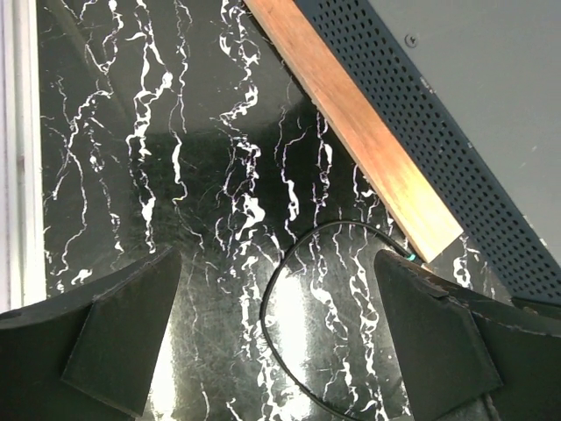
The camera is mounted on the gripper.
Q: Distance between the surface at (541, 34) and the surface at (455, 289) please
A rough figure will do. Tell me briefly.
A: ~14 centimetres
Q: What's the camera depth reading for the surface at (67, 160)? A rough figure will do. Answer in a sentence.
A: The surface at (67, 160) sits about 39 centimetres away.
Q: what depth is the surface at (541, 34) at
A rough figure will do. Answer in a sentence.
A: It's about 16 centimetres away.
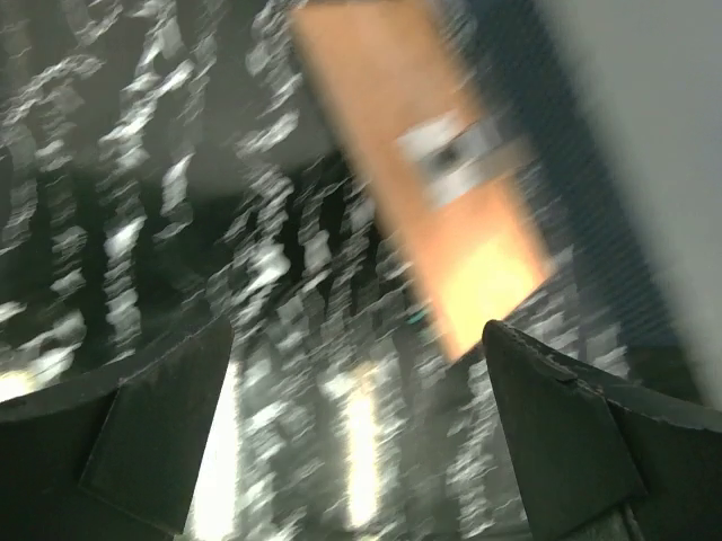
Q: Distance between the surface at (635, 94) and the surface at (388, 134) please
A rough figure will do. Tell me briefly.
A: ~32 centimetres
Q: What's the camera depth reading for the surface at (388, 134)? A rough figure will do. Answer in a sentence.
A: The surface at (388, 134) sits about 50 centimetres away.
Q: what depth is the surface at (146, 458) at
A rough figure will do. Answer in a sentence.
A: It's about 9 centimetres away.
